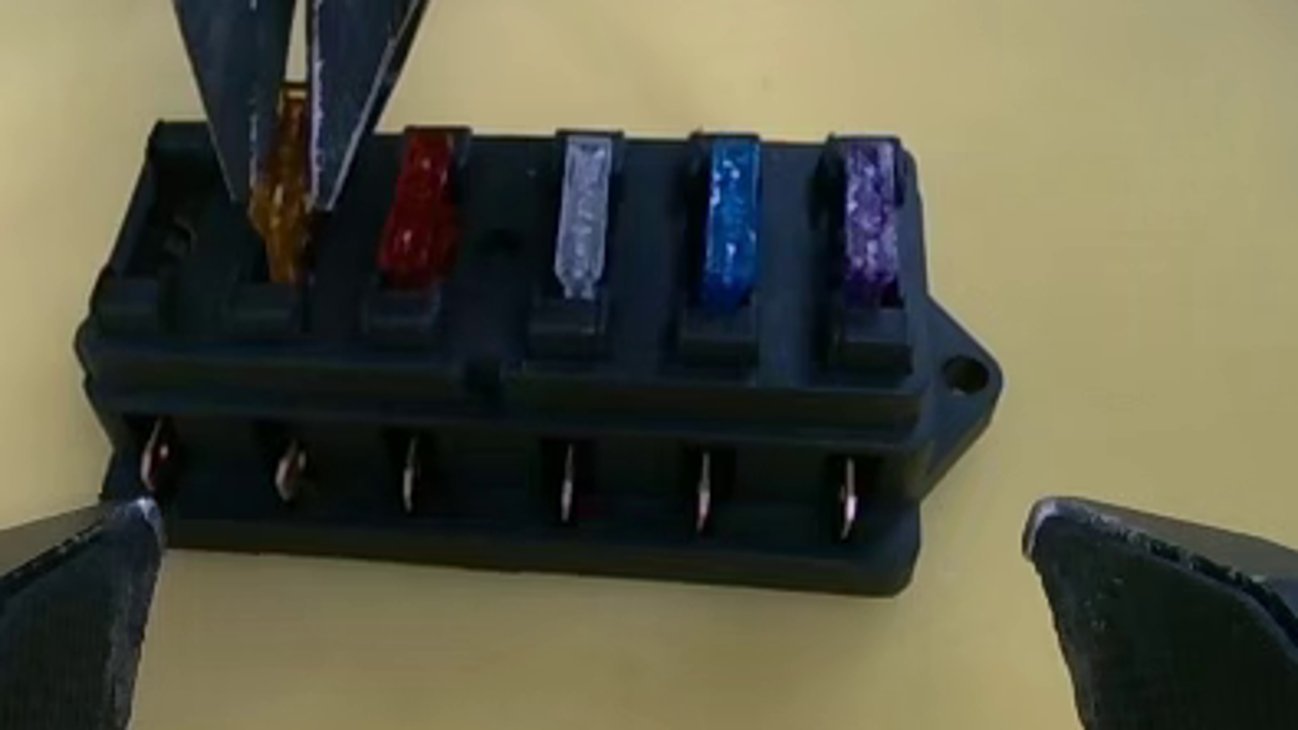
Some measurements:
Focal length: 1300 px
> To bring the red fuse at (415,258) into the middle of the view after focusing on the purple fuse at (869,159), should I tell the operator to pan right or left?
left
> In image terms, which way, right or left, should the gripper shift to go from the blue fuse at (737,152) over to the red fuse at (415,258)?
left
